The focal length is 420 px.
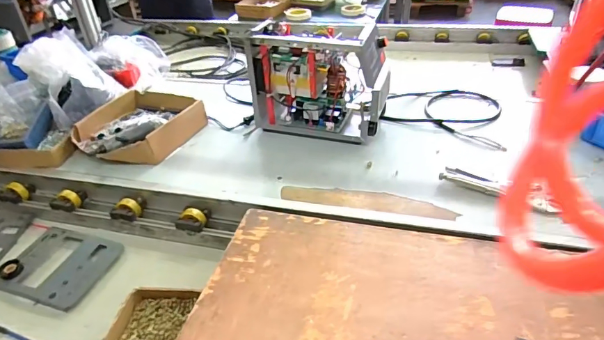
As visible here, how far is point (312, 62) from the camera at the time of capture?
2.842ft

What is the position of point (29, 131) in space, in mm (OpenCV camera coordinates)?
(-601, -85, 918)

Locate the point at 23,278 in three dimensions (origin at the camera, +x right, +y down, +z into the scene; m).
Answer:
(-0.513, 0.199, 0.765)

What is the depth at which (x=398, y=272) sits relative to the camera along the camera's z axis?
0.64 m

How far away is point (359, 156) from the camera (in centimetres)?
90.1

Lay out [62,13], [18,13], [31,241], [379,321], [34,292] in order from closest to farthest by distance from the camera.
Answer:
[379,321]
[34,292]
[31,241]
[18,13]
[62,13]

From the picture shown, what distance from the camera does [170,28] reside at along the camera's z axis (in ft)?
6.03

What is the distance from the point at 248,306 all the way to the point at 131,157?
18.82 inches

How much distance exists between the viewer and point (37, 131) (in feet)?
3.07

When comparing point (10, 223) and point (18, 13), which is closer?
point (10, 223)

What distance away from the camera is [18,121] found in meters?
0.92

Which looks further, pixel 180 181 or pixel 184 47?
pixel 184 47

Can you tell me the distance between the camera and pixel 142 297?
676 mm

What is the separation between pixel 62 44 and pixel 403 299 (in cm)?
99.6

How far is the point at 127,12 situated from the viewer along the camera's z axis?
2596 mm

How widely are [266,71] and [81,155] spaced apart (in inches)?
18.27

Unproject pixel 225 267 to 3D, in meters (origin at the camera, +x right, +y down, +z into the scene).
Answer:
(-0.121, 0.154, 0.657)

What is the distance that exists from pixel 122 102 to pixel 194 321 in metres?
0.70

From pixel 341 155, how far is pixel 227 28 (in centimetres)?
118.4

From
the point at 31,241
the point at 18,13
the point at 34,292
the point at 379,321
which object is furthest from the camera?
the point at 18,13

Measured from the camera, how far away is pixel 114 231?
0.86 m

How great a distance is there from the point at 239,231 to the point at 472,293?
1.254ft

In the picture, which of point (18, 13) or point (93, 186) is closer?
point (93, 186)
